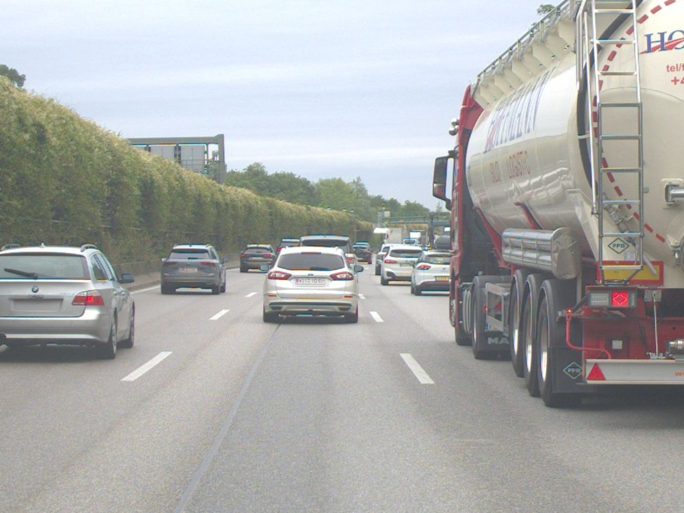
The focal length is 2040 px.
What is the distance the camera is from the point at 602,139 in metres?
16.2

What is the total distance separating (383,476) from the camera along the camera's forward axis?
43.7 ft

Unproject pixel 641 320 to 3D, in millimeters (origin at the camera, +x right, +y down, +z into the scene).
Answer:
(2545, 542, 17357)

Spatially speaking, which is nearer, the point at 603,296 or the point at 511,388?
the point at 603,296

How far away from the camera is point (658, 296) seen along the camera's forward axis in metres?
15.9

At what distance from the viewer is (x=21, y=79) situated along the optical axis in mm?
44024

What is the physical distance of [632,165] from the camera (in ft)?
51.2

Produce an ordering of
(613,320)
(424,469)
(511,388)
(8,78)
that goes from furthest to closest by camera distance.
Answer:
1. (8,78)
2. (511,388)
3. (613,320)
4. (424,469)

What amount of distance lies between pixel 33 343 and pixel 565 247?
26.3 ft

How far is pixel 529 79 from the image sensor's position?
23918mm

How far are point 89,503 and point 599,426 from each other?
6359 mm

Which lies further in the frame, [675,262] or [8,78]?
[8,78]

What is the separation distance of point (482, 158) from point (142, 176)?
38.5 meters

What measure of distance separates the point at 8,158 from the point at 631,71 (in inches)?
1126

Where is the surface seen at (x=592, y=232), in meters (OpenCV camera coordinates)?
(2.11, -0.20, 17.21)

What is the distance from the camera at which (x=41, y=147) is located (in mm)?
44270

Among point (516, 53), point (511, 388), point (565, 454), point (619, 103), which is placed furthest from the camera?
point (516, 53)

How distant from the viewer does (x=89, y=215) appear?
2197 inches

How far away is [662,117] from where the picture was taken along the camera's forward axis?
15.7m

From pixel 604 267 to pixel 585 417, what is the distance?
2.12m

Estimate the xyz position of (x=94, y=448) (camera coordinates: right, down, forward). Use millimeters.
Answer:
(-1776, 1366, 14640)

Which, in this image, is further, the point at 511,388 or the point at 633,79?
the point at 511,388

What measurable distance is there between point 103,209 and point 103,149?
6.61 ft
